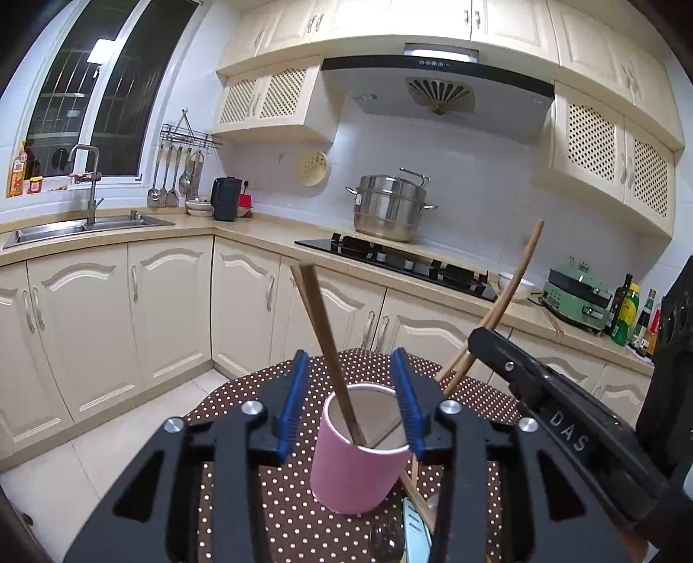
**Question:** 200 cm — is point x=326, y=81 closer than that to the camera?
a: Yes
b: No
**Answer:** a

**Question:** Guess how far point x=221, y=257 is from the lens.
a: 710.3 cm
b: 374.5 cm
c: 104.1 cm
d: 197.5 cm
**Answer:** c

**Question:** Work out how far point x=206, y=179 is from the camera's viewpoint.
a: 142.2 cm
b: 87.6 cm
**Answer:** a

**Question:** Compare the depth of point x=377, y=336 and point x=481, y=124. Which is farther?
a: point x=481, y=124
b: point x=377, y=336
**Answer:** a

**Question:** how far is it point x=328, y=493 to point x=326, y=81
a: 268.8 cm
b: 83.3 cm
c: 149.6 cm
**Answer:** c

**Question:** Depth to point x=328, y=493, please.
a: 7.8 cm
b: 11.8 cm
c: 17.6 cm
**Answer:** c

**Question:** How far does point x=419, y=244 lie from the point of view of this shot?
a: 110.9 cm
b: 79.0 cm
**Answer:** a

